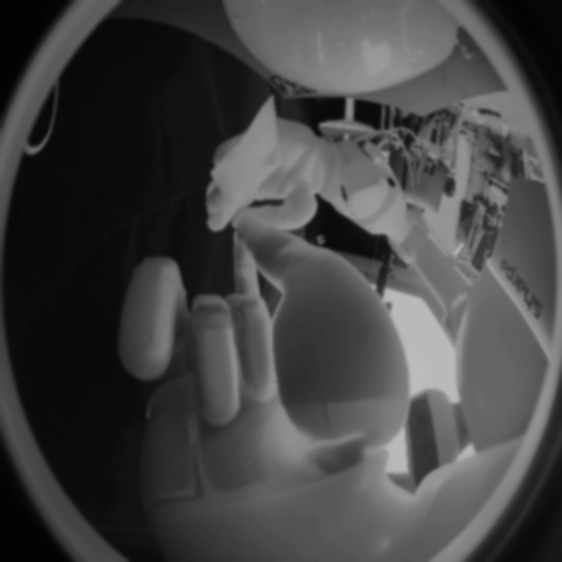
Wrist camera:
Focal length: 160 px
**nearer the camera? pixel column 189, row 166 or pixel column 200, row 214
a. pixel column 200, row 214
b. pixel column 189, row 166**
b

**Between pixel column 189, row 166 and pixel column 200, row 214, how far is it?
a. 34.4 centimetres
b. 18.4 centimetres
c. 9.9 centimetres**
b

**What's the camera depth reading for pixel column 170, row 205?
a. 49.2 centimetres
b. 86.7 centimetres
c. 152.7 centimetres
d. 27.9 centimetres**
a

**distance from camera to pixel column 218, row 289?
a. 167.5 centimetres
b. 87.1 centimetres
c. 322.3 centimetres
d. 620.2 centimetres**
b

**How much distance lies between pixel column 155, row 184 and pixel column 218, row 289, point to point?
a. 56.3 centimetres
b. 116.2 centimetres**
a

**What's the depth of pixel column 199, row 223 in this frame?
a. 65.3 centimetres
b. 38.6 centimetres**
a

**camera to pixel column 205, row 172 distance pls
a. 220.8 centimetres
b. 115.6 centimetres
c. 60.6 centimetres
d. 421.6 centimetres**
c

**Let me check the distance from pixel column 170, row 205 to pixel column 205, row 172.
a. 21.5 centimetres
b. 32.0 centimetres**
a

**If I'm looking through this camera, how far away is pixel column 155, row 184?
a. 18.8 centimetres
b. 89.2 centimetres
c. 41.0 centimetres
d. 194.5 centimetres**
c

